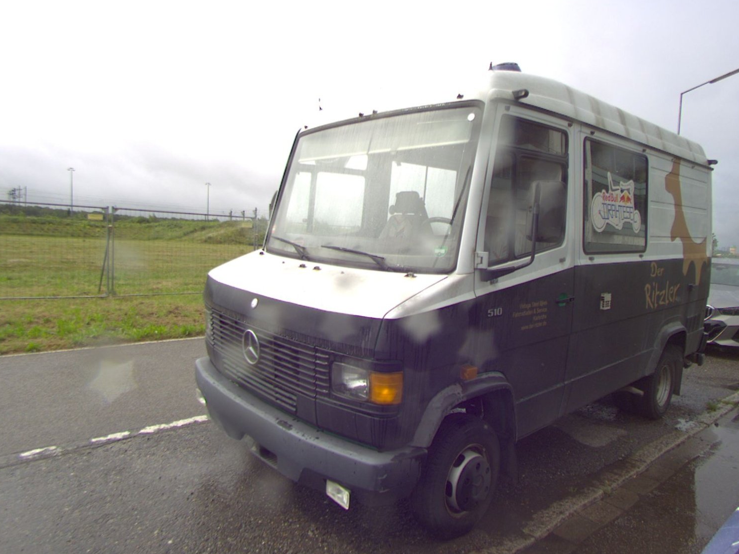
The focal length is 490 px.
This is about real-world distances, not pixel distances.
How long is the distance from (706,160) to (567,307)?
331cm

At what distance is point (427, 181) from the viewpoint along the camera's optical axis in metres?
5.11

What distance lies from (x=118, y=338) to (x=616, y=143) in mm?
5979

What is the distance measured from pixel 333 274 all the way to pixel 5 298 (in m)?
10.0

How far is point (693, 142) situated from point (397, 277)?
14.1 ft

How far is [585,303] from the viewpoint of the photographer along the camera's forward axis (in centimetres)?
343

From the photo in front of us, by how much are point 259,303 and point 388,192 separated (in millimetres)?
2332

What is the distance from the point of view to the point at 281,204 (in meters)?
3.93

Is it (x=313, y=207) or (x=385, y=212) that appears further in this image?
(x=385, y=212)

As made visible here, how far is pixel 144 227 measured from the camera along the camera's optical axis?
10.7m

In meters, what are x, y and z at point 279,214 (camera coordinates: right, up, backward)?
(-0.72, 0.48, -3.92)

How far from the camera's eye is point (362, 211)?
462 centimetres

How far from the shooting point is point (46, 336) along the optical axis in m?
6.29

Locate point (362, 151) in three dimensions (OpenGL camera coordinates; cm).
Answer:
(-5, 83, -337)

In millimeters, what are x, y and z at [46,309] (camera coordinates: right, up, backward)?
(-5613, -547, -8441)

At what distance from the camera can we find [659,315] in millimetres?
4417

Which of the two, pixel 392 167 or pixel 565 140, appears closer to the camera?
pixel 565 140

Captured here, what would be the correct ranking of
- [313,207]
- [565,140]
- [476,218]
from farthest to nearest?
[313,207]
[565,140]
[476,218]

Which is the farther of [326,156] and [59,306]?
[59,306]

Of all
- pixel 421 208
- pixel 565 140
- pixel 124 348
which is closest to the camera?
pixel 565 140

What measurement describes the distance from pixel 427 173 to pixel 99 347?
4.43 meters

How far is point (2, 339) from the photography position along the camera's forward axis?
5.99 meters

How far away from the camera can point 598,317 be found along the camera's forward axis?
140 inches
